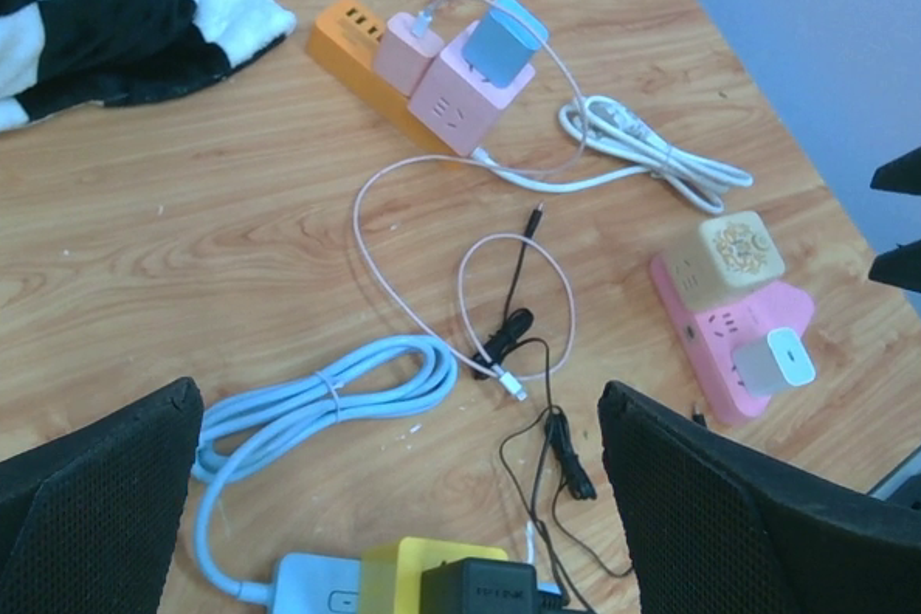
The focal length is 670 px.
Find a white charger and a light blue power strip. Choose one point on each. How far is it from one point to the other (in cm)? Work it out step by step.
White charger: pixel (779, 360), depth ≈ 47.8 cm
Light blue power strip: pixel (326, 593), depth ≈ 35.2 cm
Difference in the image plane ≈ 33.1 cm
Depth difference = 47.8 - 35.2 = 12.6 cm
Total distance = sqrt(difference in the image plane^2 + depth difference^2) = sqrt(33.1^2 + 12.6^2) = 35.4 cm
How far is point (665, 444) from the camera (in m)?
0.109
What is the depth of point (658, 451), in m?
0.112
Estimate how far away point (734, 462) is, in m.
0.095
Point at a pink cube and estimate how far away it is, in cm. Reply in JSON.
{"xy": [458, 104], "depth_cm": 47.6}
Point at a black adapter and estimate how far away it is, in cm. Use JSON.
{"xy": [481, 593], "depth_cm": 27.1}
